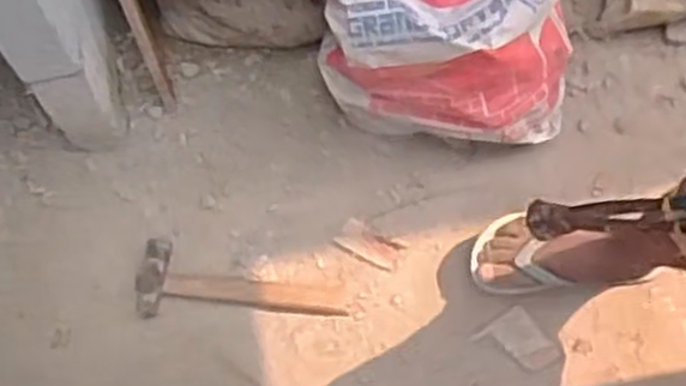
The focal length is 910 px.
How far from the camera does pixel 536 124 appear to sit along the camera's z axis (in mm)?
1268

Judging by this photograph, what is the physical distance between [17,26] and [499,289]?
69.0cm

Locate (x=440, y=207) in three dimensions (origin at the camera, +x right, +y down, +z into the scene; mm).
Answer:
(141, 22, 1307)

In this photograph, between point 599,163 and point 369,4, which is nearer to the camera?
point 369,4

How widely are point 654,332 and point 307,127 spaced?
57.5 cm

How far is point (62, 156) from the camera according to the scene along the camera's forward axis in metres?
1.367

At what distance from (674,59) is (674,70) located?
0.018 m

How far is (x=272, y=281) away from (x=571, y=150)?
470 mm

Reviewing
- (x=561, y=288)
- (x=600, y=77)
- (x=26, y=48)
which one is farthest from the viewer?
(x=600, y=77)

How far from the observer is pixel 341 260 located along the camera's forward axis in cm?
128.9

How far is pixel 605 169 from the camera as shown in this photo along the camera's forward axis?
1.309 m

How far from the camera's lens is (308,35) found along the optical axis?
139.4 centimetres

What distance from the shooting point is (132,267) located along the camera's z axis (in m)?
1.315

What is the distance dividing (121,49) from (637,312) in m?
0.869

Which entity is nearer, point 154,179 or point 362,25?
point 362,25

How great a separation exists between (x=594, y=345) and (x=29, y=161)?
2.804 ft

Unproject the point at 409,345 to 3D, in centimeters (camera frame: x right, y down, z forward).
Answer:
(9.1, 20.9, 124.3)

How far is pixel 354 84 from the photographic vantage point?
123.2cm

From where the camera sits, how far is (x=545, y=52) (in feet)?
3.910

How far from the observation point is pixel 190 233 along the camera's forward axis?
1.321m

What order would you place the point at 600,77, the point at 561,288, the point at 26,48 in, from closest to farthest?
the point at 26,48 → the point at 561,288 → the point at 600,77

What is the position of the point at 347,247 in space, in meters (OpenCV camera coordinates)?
(0.006, 0.078, 1.299)

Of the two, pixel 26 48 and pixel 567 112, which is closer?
pixel 26 48
